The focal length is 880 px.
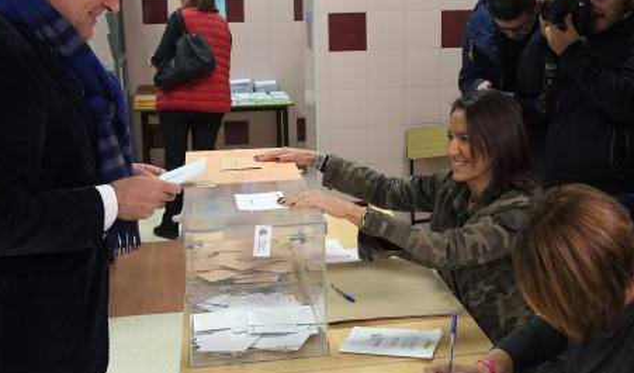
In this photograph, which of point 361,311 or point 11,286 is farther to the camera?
point 361,311

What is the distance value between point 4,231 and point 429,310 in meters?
1.06

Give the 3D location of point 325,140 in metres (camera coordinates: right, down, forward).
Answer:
(0.05, -0.25, 4.68)

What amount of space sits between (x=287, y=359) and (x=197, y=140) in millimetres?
3803

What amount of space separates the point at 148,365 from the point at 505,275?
2.06 metres

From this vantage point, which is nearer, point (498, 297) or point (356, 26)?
point (498, 297)

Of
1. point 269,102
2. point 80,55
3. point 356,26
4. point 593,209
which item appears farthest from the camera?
point 269,102

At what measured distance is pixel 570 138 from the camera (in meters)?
2.99

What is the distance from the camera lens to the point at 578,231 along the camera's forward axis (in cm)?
156

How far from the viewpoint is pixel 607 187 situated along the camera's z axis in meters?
2.96

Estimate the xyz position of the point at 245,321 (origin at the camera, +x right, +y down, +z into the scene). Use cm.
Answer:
(-17, 32, 215)

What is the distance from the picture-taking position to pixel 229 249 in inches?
86.4

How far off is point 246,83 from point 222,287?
15.8 ft

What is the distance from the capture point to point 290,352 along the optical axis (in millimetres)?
2061

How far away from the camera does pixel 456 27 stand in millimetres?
4639

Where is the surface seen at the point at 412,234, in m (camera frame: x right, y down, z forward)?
(0.24, 0.12, 2.20)

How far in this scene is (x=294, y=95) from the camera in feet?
23.7

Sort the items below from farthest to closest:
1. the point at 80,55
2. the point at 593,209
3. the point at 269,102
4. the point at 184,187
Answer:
1. the point at 269,102
2. the point at 184,187
3. the point at 80,55
4. the point at 593,209

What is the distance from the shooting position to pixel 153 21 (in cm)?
692

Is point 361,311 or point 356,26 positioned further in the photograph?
point 356,26

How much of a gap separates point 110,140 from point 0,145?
0.34 metres

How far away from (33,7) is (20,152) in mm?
296

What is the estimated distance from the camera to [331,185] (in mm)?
2957
